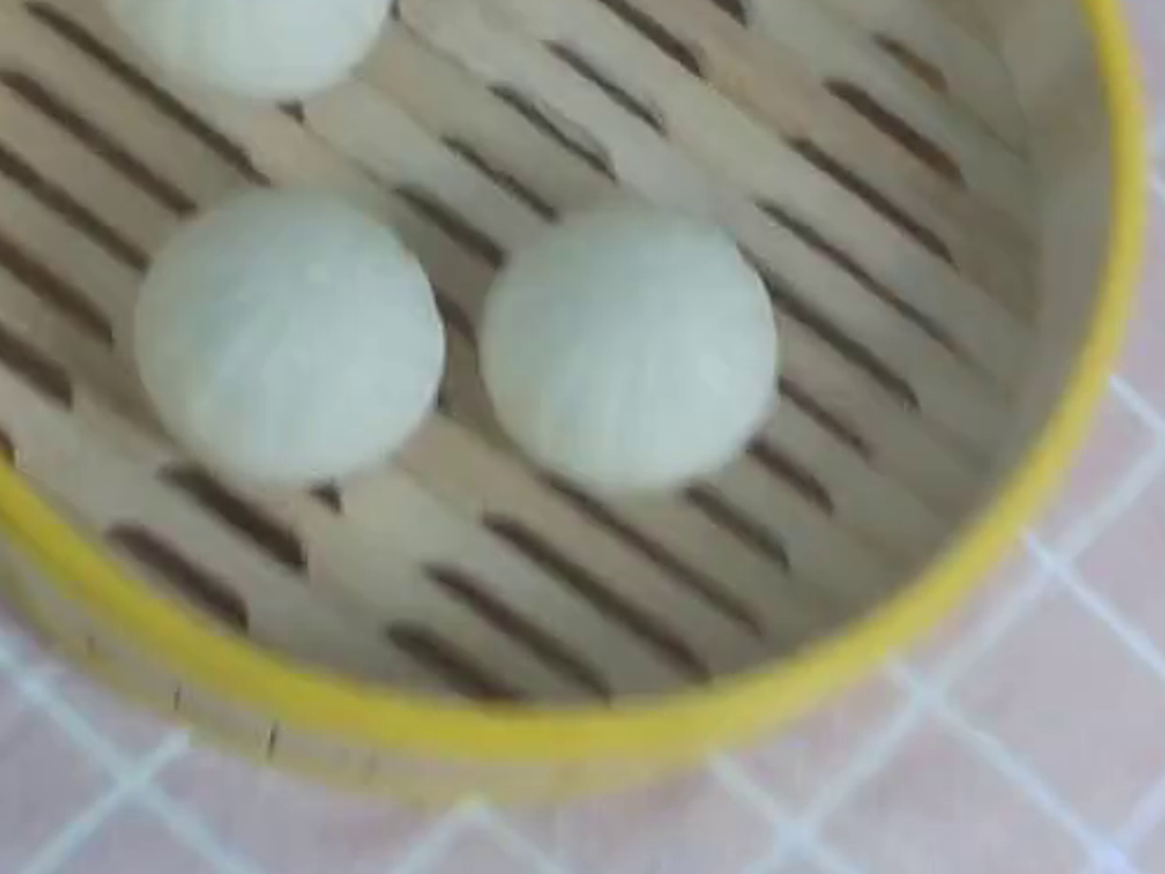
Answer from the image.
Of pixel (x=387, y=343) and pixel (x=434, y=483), pixel (x=434, y=483) is lower.
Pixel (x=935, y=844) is 0 mm above the work surface.
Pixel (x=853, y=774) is 0 mm above the work surface.
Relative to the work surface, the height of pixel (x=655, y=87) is 32 mm.
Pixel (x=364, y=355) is 61 mm above the work surface.
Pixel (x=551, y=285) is 57 mm above the work surface.
